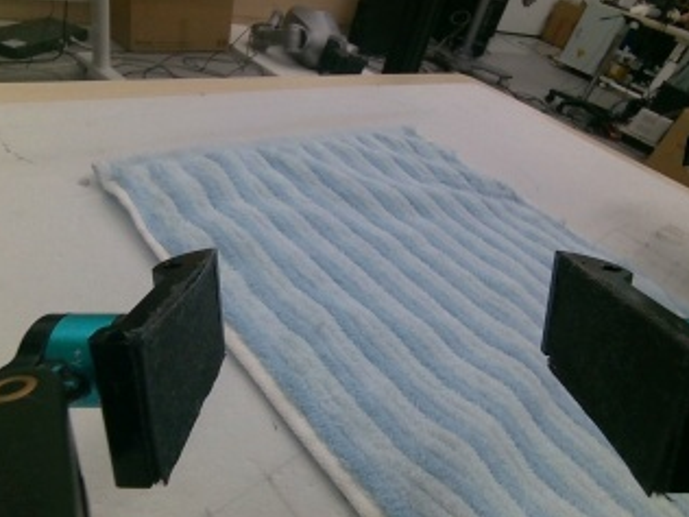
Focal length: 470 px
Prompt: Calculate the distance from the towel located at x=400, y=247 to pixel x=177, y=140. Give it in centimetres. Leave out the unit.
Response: 15.2

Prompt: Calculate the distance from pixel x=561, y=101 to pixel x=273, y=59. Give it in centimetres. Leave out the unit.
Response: 219.1

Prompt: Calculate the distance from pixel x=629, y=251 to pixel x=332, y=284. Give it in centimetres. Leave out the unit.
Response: 24.2

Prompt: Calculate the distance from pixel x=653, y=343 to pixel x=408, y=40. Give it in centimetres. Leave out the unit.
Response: 160.4

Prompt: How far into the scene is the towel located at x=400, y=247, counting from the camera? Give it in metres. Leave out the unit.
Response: 0.265

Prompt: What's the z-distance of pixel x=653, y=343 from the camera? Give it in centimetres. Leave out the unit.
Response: 7.3

